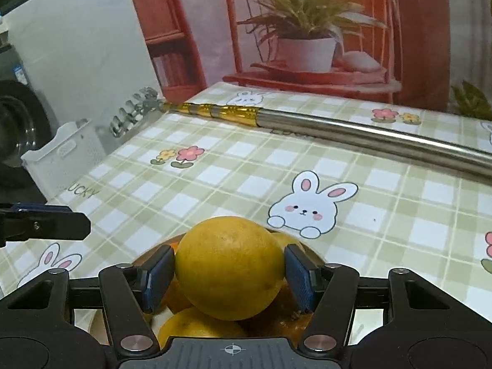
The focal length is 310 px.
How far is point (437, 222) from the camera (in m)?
0.253
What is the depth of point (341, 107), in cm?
48.2
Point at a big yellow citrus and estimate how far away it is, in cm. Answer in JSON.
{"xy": [230, 267], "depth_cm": 12.2}
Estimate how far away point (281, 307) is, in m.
0.155
